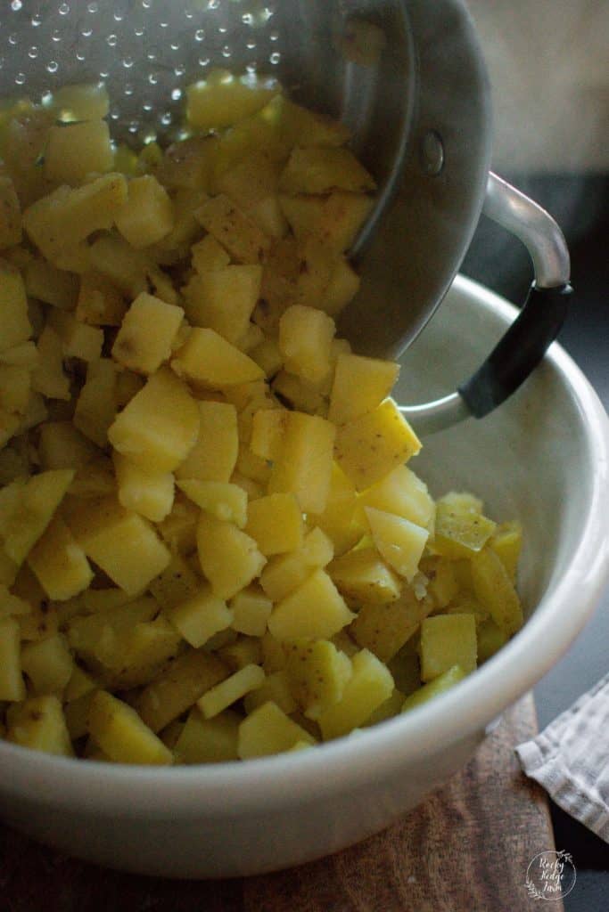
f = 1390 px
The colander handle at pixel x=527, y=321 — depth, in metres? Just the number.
0.559
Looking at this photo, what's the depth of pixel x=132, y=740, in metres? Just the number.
0.484
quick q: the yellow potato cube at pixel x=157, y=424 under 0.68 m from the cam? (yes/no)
Yes
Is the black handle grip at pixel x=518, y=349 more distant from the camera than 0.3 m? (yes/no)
Yes
